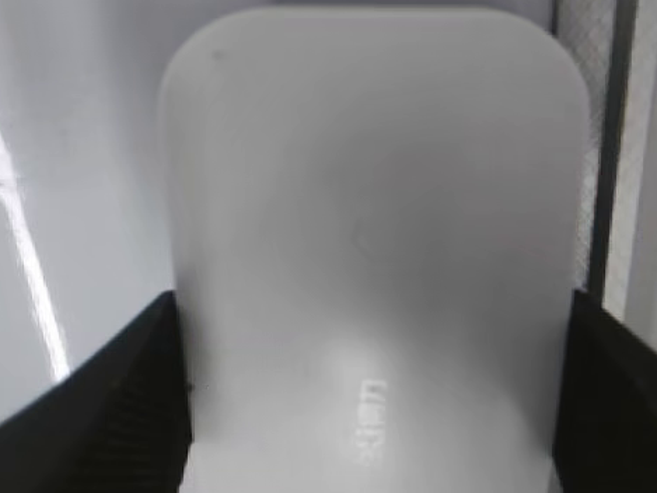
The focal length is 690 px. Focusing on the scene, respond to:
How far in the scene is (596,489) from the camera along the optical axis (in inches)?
3.75

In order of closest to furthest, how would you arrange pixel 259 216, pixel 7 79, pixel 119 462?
pixel 119 462 < pixel 259 216 < pixel 7 79

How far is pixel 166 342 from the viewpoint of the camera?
4.06 inches

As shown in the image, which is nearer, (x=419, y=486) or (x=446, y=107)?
(x=446, y=107)

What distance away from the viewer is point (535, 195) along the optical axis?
107 mm

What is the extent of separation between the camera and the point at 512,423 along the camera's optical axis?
118 millimetres

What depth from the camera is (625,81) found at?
0.13m

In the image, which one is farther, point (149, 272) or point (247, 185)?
point (149, 272)

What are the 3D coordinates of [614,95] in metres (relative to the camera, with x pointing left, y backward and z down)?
(-0.055, -0.129, -0.029)

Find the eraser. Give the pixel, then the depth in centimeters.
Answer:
(373, 247), 11.0 centimeters

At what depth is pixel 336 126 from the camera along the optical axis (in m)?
0.10

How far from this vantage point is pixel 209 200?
10.8cm

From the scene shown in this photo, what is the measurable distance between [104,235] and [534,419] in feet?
0.32

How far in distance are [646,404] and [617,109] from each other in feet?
0.23

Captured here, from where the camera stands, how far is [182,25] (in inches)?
5.10

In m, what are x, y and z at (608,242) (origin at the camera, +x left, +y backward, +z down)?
(-0.060, -0.144, -0.001)

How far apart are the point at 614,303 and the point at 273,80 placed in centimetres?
9.7
